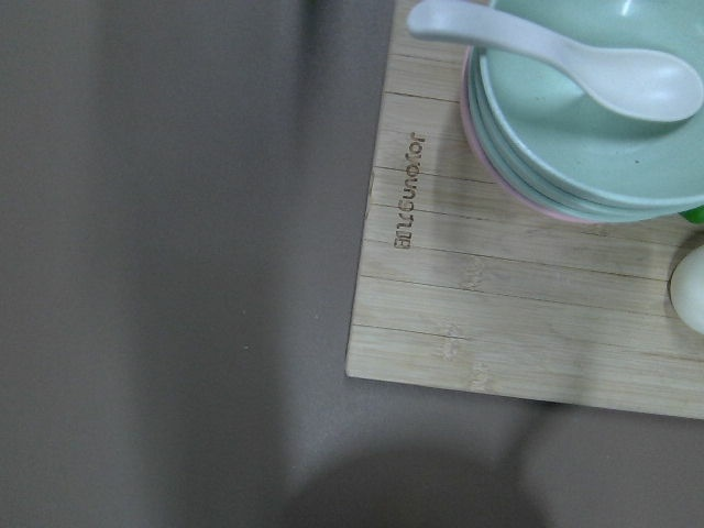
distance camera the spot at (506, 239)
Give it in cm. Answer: Roughly 31.6 centimetres
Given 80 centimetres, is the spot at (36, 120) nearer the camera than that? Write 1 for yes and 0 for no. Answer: 1
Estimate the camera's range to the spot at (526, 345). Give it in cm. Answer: Roughly 32.1 centimetres
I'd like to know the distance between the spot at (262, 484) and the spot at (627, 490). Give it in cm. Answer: Roughly 24.9 centimetres
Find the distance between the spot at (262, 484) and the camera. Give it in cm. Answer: Roughly 34.0 centimetres
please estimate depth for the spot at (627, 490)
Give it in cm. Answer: Roughly 34.7 centimetres
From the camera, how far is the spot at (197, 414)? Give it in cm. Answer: Roughly 33.5 centimetres
